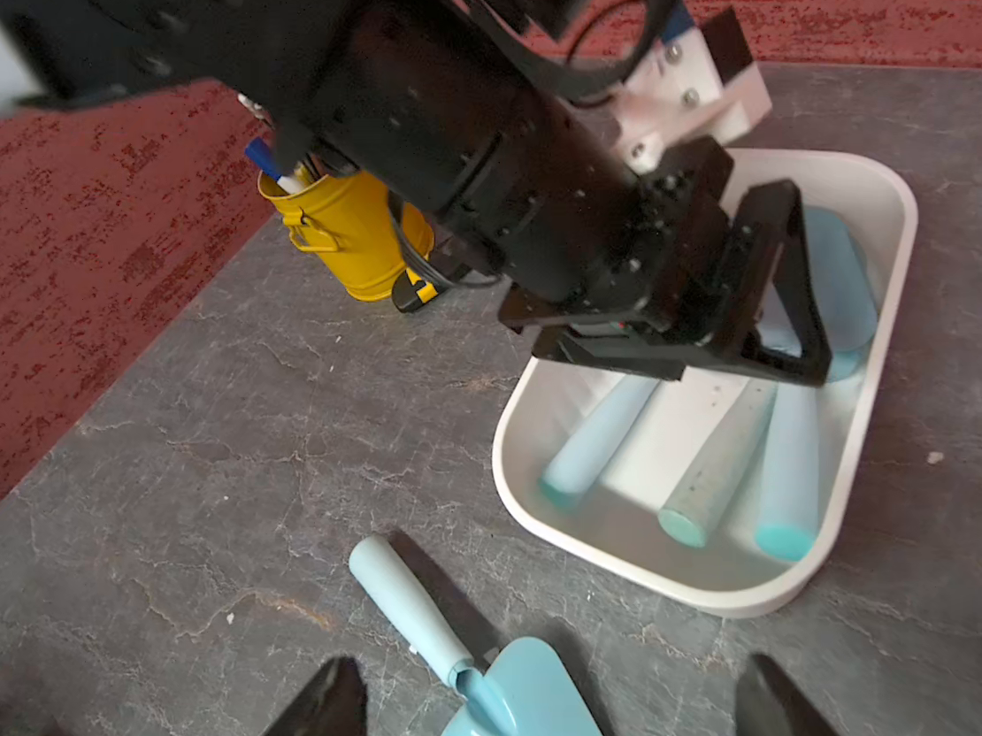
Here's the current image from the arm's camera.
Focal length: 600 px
Prompt: Would the yellow bucket at (336, 216) be cut away before the middle if you cropped the photo bit by bit from its left side?
a. no b. yes
Response: b. yes

Prompt: Bucketing x into two bins where bin 0 is the right half, which does the part of the yellow bucket at (336, 216) fall in, column 0 or column 1?
a. column 1 b. column 0
Response: a. column 1

